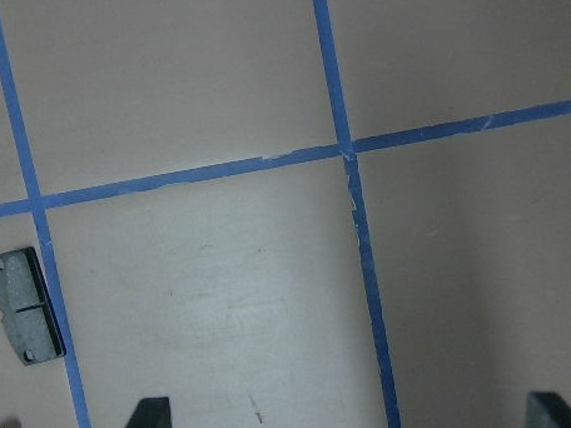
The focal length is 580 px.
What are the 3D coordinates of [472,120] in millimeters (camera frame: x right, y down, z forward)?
(136, -68, 418)

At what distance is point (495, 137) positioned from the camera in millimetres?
419

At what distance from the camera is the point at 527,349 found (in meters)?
0.437

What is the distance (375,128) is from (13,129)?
0.272m

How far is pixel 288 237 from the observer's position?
0.439 m

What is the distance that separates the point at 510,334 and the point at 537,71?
0.196 m

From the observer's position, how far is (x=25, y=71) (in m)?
0.436

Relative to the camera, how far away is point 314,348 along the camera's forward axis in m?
0.449

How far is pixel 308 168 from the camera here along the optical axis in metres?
0.431

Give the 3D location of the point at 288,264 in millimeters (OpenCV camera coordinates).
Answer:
(2, 38, 442)

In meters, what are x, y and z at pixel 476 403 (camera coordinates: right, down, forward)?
(0.146, 0.145, 0.446)

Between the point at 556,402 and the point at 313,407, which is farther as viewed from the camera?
the point at 313,407

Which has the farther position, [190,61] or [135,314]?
[135,314]

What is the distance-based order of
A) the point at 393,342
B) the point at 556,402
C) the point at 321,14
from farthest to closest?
1. the point at 393,342
2. the point at 321,14
3. the point at 556,402

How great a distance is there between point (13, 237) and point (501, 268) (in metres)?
0.372

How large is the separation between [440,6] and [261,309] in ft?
0.852

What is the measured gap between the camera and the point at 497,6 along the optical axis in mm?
407

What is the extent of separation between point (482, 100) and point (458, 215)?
0.281ft

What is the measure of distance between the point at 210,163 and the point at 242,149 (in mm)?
26

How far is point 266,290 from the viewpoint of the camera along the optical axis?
44.5cm

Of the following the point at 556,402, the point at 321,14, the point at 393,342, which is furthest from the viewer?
the point at 393,342

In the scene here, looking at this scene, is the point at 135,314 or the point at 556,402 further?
the point at 135,314

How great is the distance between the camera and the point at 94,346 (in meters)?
0.460
